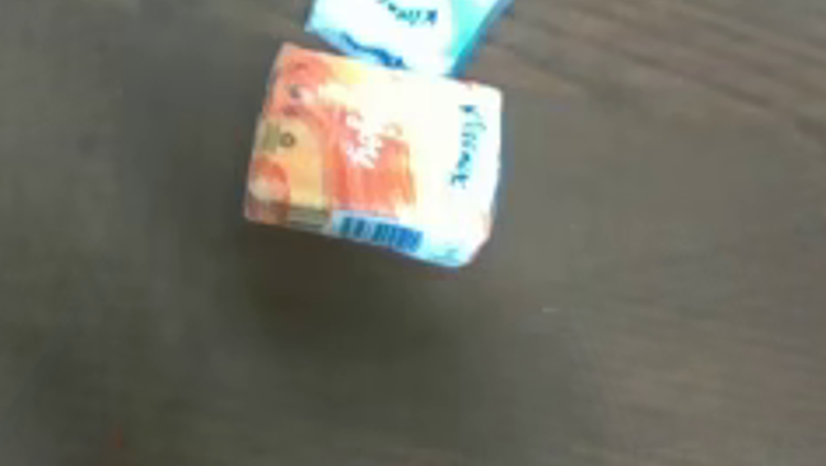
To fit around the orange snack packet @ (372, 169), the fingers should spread 75 millimetres.
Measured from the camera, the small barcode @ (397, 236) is 347 millimetres away.
